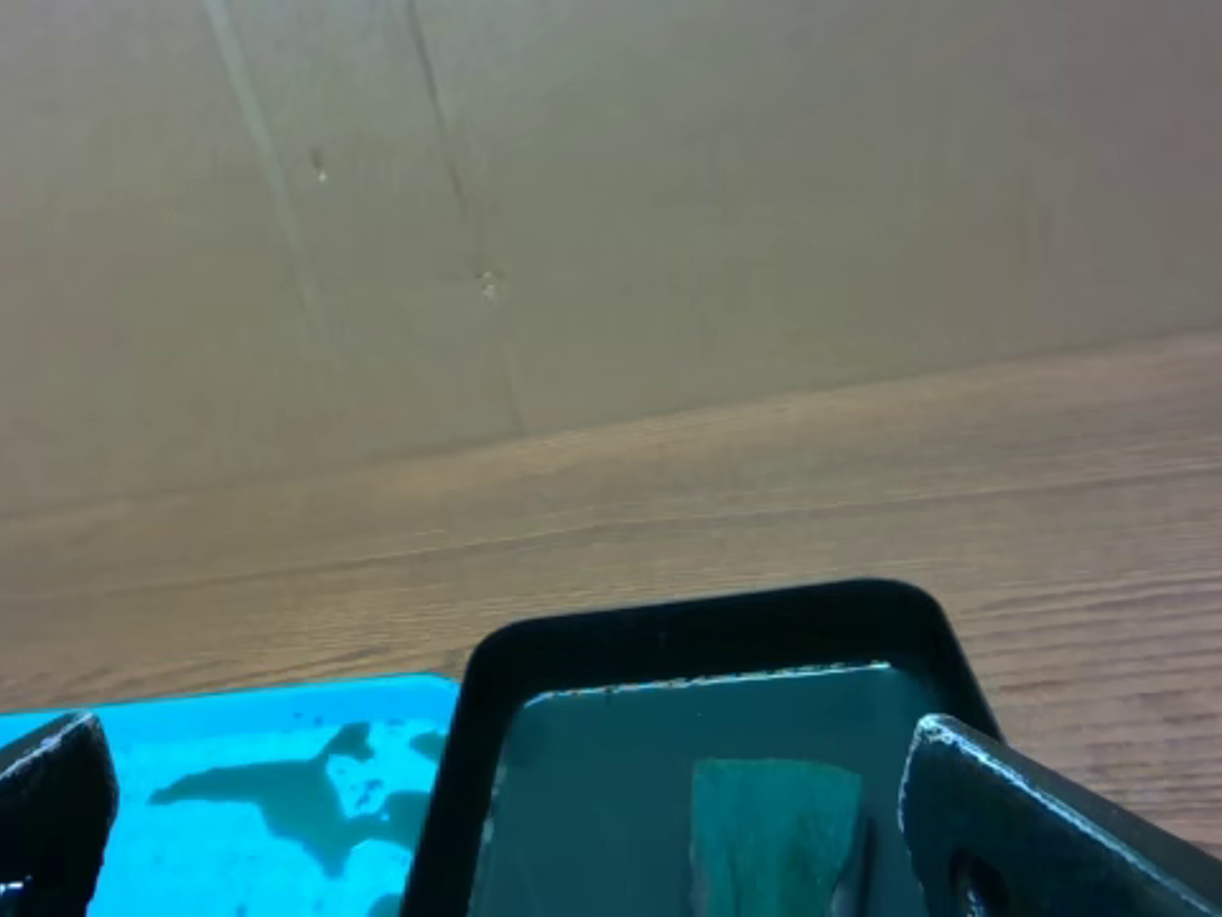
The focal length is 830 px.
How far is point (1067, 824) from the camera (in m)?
0.068
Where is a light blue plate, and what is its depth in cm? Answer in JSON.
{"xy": [276, 778], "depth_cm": 37.3}
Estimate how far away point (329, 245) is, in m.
0.633
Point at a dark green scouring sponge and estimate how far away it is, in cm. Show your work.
Pixel: (780, 829)
Endpoints: (693, 838), (864, 838)
Size in pixels = 864 - 693 = 171 px
True size ≈ 5.0 cm
Distance from the camera = focal length · true size / size in pixels = 830 · 5.0 / 171 = 24.3 cm
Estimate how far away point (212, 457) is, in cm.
74.1
